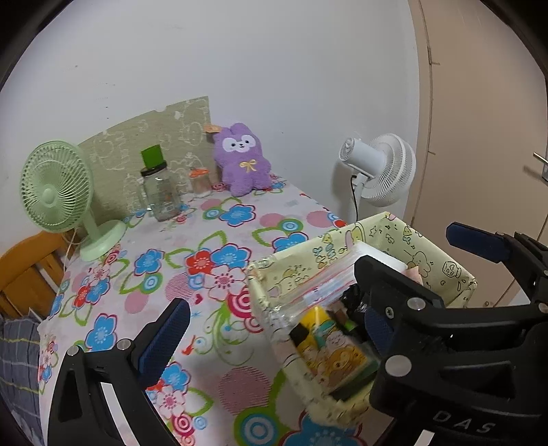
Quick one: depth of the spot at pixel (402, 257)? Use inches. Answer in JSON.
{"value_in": 8.9}
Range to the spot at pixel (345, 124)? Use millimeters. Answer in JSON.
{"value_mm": 713}
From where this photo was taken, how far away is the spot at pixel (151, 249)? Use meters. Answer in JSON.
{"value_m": 0.392}
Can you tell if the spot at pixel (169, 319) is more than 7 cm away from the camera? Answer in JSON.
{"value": true}
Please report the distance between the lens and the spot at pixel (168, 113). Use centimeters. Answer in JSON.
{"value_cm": 45.6}
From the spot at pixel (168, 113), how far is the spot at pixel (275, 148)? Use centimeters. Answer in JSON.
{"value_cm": 36.7}
